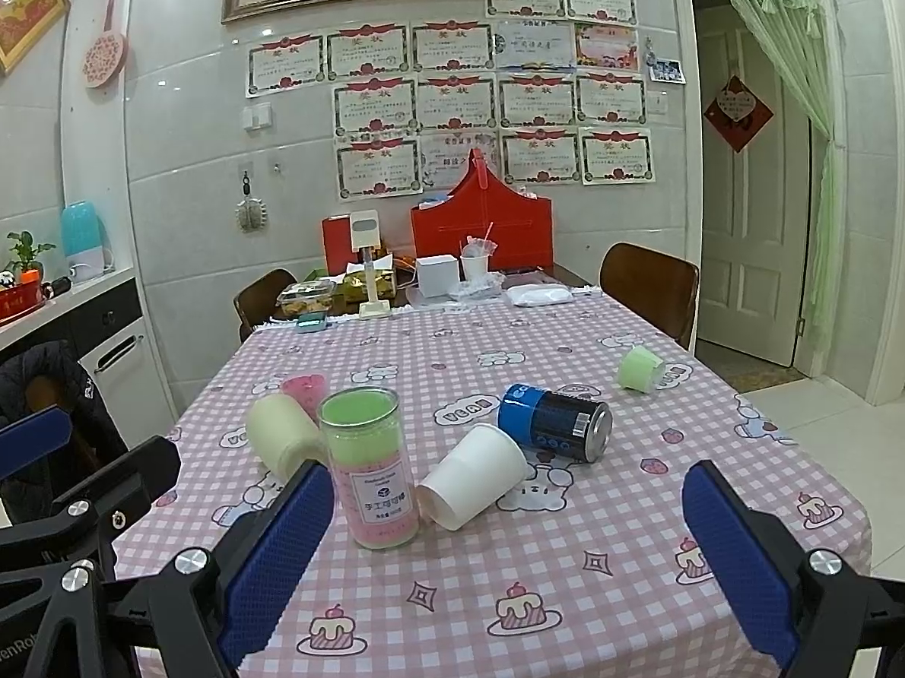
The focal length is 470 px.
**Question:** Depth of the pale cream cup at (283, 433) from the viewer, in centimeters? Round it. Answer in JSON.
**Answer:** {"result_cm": 44}

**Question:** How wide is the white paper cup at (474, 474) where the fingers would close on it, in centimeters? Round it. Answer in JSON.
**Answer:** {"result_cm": 6}

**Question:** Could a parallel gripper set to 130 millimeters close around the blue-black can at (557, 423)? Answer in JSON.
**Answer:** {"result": true}

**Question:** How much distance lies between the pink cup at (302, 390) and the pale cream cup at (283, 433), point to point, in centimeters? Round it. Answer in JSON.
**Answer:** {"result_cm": 10}

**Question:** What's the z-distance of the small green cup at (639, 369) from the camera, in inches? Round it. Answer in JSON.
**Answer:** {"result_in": 24}

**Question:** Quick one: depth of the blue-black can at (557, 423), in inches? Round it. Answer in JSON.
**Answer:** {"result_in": 19}

